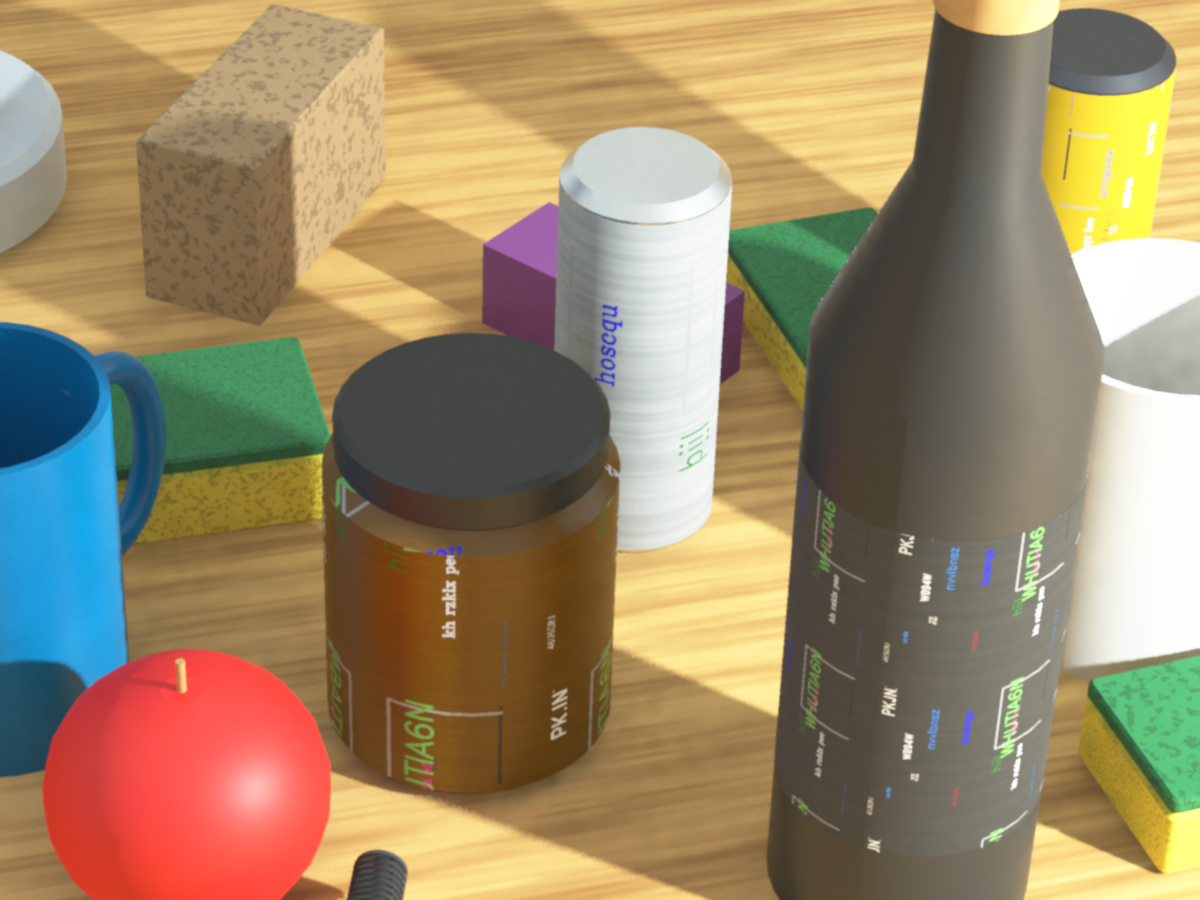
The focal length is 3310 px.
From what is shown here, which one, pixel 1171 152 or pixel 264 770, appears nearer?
pixel 264 770

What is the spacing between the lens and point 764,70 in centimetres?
132.9

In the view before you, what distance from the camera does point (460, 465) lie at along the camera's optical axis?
3.020 ft

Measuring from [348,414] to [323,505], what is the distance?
0.031 metres

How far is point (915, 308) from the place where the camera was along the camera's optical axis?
81.7 cm

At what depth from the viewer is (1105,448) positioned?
98.0 cm

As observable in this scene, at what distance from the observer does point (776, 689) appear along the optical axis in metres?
1.023

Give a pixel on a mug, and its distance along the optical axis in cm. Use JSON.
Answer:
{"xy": [65, 527], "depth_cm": 94.0}

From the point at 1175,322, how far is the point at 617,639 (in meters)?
0.203

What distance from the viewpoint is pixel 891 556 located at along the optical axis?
0.849 meters

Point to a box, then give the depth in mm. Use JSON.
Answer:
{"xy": [262, 163], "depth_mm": 1139}

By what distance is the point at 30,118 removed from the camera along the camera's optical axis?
3.987 ft

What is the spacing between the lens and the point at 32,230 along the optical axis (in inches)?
47.61

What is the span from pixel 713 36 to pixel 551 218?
0.206 metres

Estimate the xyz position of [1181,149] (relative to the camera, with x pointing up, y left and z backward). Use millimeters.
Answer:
(117, -227, -1289)

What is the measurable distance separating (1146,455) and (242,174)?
341mm

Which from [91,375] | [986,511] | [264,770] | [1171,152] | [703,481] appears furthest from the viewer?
[1171,152]

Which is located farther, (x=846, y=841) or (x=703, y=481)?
(x=703, y=481)

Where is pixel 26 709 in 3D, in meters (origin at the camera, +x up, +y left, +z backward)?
(-0.076, 0.168, -0.968)
